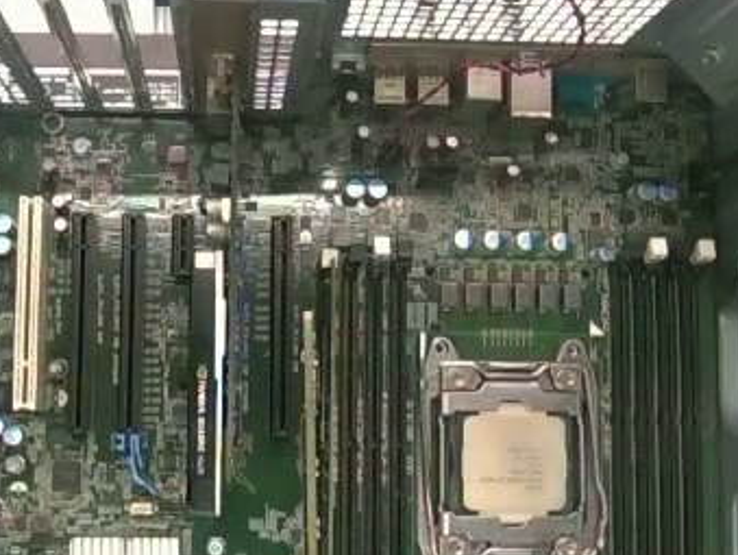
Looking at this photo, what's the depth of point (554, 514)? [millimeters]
The depth is 358 millimeters.
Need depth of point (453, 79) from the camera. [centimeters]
Maybe 36.4 centimeters.
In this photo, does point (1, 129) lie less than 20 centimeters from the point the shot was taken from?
No.
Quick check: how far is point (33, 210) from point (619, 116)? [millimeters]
Close to 248 millimeters.
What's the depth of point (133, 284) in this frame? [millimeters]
Maybe 347 millimeters.
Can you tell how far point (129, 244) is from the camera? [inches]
About 13.6 inches.
